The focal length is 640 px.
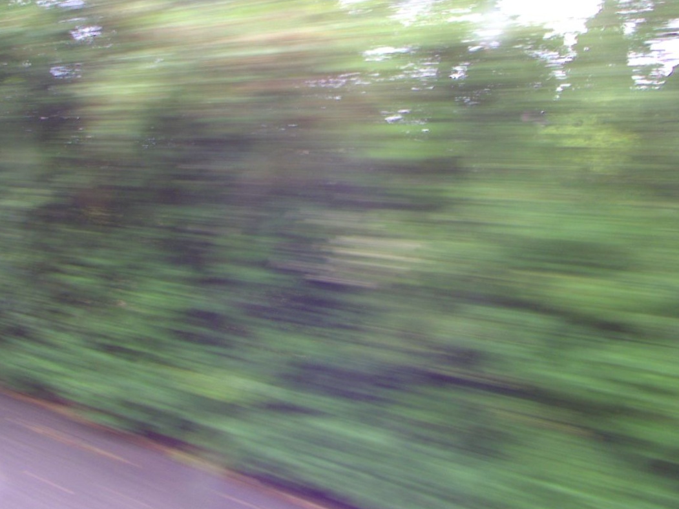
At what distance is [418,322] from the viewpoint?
3499 millimetres

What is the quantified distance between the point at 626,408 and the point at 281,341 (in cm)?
194

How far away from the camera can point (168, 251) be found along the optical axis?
4937 millimetres

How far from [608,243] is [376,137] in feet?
4.47

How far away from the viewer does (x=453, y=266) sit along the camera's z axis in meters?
3.30

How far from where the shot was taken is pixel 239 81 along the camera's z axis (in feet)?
10.7

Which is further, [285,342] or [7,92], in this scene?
[7,92]

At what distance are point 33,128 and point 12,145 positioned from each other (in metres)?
0.31

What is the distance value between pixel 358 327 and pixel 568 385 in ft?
3.92

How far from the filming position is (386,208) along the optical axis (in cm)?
413

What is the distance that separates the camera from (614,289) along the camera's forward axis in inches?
140

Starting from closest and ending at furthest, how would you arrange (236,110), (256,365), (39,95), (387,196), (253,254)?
(236,110) → (387,196) → (253,254) → (256,365) → (39,95)

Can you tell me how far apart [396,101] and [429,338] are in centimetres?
127

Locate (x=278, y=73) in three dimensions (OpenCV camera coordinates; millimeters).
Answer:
(-259, -731, 2711)

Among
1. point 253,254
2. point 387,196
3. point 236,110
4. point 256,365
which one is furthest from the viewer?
point 256,365

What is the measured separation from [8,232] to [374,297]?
3625 millimetres

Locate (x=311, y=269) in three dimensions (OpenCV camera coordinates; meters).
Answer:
(-0.18, 0.09, 4.04)

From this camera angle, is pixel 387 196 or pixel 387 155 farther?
pixel 387 196

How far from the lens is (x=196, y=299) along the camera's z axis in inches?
187

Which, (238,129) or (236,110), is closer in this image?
(236,110)

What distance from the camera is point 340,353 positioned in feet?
14.2

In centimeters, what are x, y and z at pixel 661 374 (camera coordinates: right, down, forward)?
(156, 56, 311)

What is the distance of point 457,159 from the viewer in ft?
14.2
